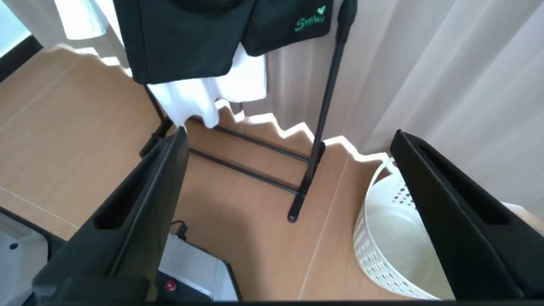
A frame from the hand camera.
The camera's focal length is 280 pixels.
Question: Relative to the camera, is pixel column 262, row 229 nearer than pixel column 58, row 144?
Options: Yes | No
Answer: Yes

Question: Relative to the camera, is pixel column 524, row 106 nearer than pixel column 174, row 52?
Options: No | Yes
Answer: No

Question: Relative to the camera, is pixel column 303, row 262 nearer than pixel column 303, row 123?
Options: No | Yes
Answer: Yes

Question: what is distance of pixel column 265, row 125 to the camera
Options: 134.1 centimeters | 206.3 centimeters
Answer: 134.1 centimeters

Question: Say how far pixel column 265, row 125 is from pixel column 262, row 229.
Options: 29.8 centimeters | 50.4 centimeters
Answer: 50.4 centimeters

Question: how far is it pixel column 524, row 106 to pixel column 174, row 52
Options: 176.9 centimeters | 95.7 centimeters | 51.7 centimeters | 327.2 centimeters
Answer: 95.7 centimeters

